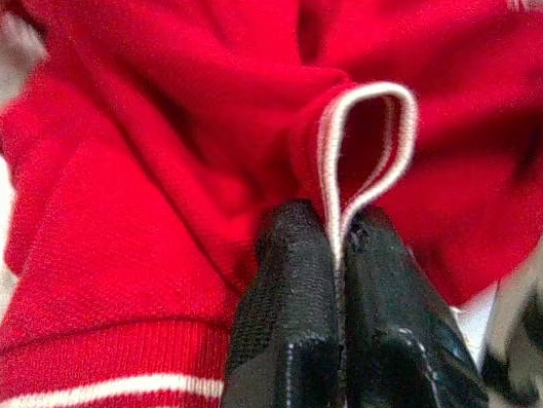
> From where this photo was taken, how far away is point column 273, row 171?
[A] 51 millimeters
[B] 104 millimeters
B
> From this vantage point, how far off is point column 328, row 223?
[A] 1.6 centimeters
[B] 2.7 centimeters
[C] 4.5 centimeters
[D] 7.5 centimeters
D
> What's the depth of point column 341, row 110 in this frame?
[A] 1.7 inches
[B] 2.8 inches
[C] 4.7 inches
B
